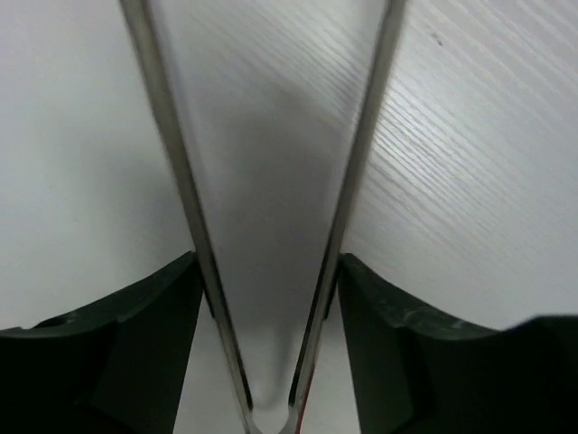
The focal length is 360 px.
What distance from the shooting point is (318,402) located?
18.6 centimetres

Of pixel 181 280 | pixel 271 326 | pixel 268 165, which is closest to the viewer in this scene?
pixel 181 280

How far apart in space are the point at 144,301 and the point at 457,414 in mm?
75

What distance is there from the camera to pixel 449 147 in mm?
144

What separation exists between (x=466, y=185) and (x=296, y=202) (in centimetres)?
7.2

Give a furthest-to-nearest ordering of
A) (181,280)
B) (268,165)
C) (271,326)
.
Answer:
1. (271,326)
2. (268,165)
3. (181,280)

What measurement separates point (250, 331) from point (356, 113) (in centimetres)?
11.2

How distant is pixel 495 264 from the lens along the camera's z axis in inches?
6.20

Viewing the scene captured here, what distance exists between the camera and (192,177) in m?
0.152

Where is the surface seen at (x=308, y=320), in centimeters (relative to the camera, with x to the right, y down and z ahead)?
(1.3, 4.8, 17.0)

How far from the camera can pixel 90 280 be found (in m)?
0.171

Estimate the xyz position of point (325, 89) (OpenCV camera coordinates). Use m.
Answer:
(0.017, -0.051, 0.138)

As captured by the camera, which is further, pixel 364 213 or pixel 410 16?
pixel 364 213

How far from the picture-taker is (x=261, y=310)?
17.0 centimetres

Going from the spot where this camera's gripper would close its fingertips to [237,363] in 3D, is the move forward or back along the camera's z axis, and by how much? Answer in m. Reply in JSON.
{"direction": "forward", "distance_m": 0.031}

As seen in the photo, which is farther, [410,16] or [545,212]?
[545,212]

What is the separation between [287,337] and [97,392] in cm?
11.4

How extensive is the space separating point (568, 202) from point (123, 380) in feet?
0.580

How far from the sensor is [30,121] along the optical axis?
15.0 centimetres

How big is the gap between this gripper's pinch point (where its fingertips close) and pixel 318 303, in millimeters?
35

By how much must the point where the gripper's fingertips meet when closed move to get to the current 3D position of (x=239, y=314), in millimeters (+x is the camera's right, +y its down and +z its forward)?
(-15, 28, 21)

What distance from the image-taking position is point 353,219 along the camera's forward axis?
15.4 centimetres

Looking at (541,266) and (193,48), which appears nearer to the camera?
(193,48)

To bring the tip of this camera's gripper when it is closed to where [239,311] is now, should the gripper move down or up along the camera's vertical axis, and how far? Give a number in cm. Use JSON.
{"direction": "down", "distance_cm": 2.7}

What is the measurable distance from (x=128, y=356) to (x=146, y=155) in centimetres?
9.3

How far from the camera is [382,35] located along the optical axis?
13.1cm

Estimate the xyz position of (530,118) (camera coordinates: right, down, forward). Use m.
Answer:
(0.099, -0.040, 0.139)
